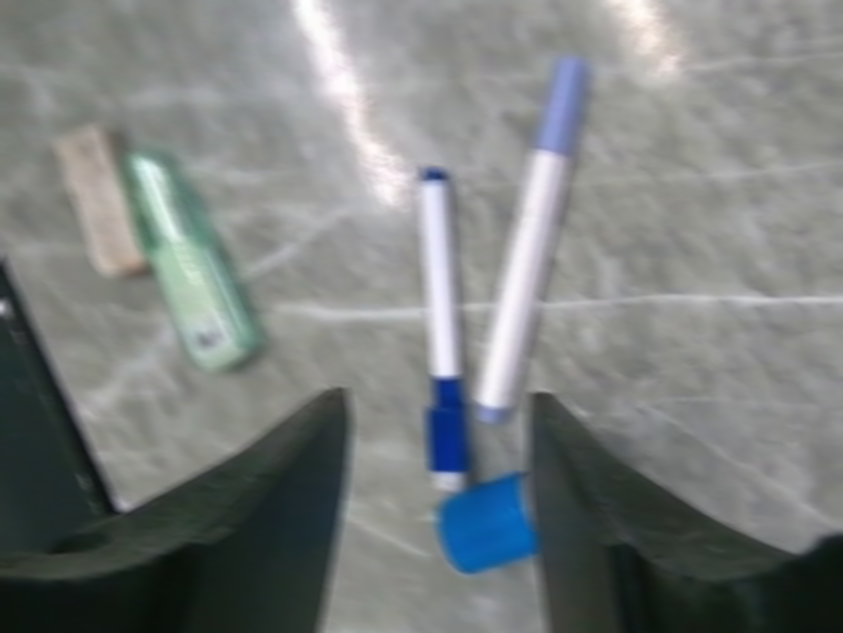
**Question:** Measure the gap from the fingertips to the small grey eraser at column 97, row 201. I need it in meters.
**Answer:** About 0.192 meters from the small grey eraser at column 97, row 201.

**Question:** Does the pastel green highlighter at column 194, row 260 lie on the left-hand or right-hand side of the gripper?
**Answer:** Should be left.

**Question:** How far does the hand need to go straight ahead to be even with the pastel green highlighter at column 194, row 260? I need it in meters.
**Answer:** 0.106 meters along the approach axis.

